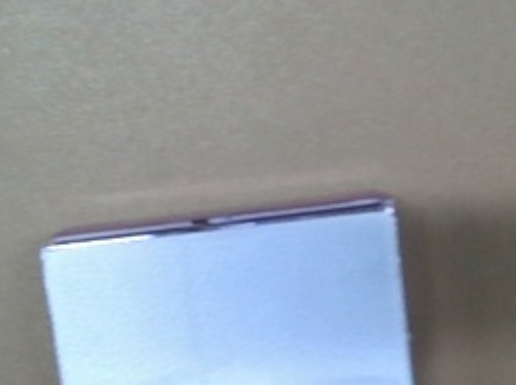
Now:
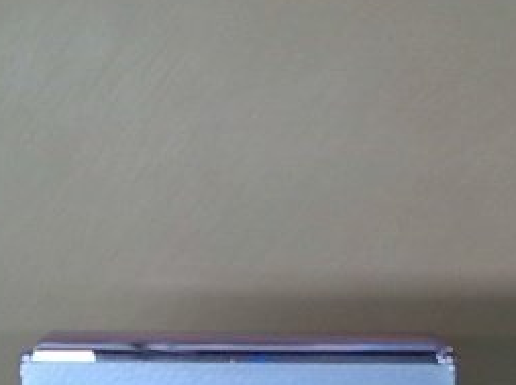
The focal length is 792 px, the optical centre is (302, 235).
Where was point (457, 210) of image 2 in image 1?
out of view
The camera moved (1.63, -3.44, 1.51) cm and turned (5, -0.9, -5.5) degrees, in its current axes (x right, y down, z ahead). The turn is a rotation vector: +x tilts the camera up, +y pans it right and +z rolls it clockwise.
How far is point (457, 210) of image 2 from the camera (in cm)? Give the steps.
In image 1: out of view, so can't triangulate
Depth ≈ 15.8 cm
